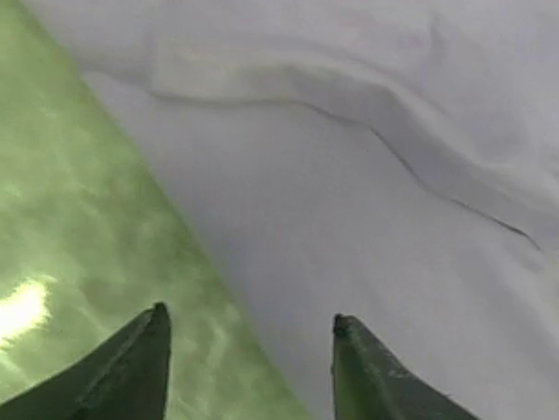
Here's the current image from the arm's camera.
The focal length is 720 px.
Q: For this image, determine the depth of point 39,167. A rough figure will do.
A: 11 inches.
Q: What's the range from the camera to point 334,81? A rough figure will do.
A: 12 inches.
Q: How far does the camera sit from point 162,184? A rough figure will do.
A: 11 inches.
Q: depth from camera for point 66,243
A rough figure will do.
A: 11 inches.
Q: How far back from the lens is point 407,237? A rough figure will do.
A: 12 inches.
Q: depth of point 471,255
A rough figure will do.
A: 12 inches.
